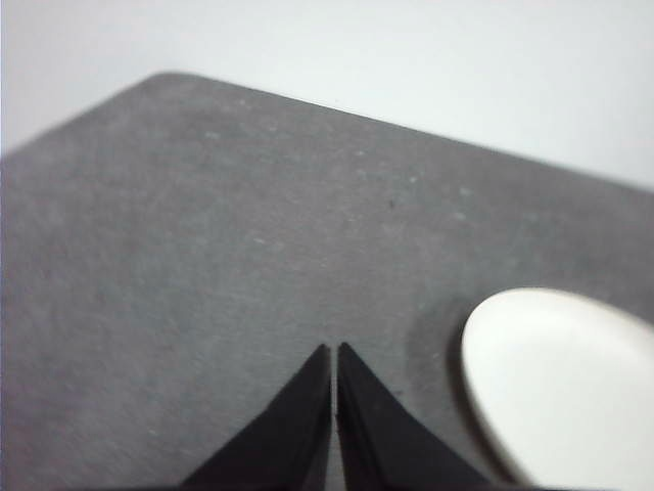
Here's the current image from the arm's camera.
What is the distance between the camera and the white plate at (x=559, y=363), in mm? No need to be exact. Approx. 329 mm.
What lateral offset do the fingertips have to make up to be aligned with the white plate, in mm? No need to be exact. Right: 158 mm.
